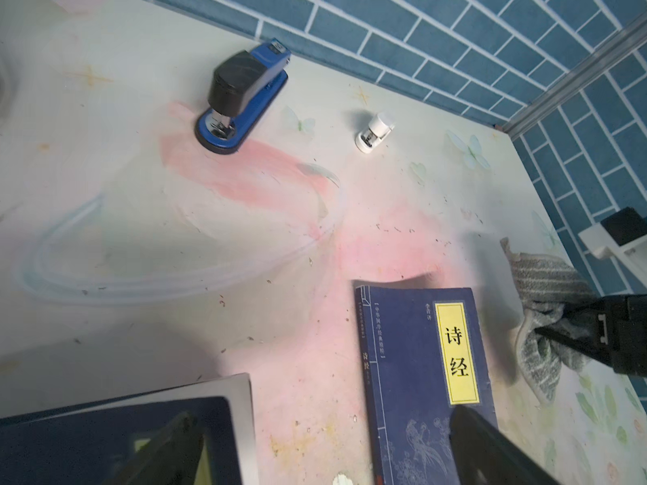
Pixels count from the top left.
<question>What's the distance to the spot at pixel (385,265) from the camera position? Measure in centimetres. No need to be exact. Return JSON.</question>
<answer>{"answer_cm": 30}</answer>
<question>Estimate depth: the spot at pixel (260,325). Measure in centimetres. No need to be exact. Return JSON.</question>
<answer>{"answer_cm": 21}</answer>
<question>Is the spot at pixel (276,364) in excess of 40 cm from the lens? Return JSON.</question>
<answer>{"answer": false}</answer>
